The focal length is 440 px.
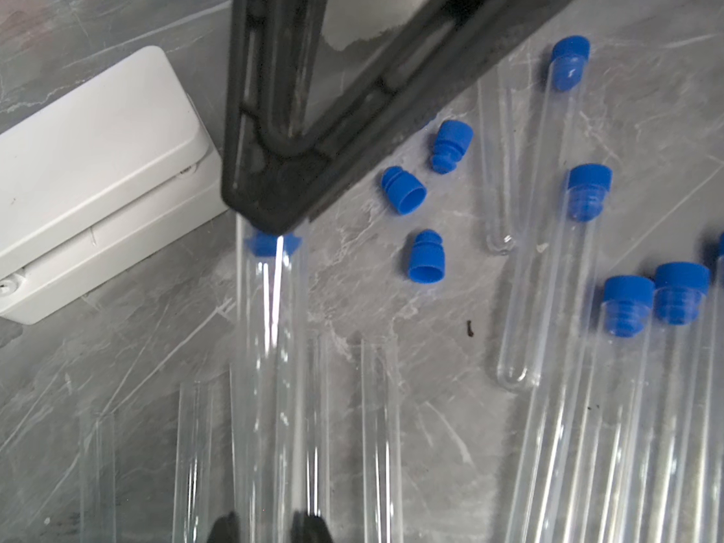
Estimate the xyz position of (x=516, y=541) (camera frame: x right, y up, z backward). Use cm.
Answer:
(5.6, -9.5, -17.2)

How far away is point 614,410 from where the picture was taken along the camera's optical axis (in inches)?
7.37

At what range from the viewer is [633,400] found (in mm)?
188

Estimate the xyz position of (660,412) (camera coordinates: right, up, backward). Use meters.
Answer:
(0.109, -0.051, -0.187)

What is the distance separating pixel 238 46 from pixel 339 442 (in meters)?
0.149

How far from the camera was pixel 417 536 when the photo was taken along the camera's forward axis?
17.3 cm

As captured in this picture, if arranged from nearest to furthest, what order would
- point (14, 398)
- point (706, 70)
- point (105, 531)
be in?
point (105, 531) → point (14, 398) → point (706, 70)

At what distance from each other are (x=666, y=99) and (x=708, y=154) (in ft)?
0.100

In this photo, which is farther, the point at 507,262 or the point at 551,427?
the point at 507,262

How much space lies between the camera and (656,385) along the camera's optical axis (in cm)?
19.0

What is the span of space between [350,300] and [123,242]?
0.116 m

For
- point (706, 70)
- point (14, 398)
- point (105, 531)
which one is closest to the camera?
point (105, 531)

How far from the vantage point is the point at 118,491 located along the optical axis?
18.0cm

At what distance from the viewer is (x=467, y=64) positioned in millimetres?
78

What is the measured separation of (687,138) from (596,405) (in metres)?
0.122

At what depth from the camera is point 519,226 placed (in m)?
0.216

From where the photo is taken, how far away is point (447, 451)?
18.3 cm

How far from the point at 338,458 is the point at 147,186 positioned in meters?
0.141

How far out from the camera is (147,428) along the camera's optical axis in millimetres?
189

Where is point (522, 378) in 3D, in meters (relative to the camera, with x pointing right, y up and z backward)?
(0.063, -0.042, -0.192)

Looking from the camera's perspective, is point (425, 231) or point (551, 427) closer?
point (551, 427)

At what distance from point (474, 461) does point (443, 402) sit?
0.078 feet
